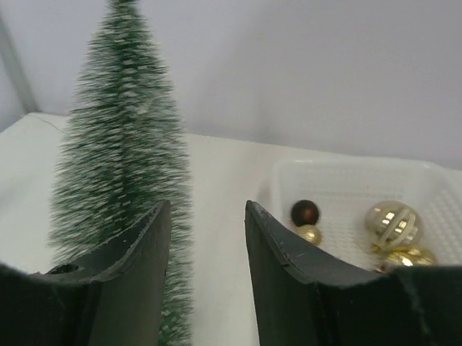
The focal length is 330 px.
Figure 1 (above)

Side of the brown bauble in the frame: right.
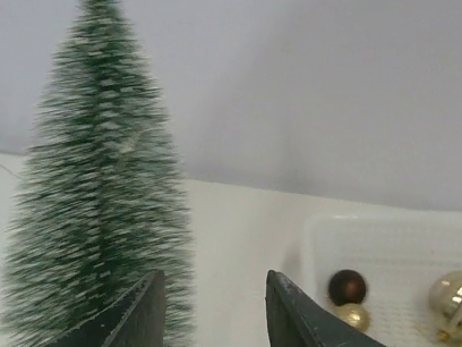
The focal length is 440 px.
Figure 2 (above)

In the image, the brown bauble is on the right.
